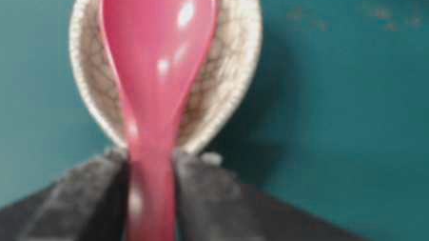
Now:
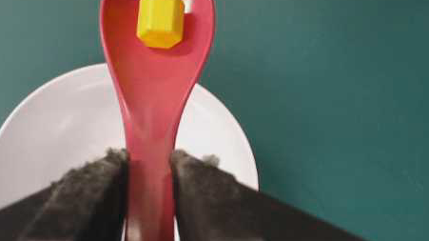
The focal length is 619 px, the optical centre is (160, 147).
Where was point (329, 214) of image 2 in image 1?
out of view
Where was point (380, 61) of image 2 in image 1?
out of view
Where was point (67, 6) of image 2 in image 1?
out of view
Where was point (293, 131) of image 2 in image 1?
out of view
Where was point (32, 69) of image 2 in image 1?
out of view
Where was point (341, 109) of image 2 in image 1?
out of view
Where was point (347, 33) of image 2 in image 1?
out of view
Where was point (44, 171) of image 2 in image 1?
out of view
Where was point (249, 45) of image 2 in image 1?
out of view
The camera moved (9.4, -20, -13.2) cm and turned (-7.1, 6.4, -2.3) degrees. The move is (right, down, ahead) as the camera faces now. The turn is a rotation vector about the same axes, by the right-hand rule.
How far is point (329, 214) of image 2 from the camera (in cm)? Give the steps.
In image 1: out of view, so can't triangulate
Estimated depth ~ 41.3 cm
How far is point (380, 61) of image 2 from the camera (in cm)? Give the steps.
In image 1: out of view, so can't triangulate
Estimated depth ~ 46.7 cm
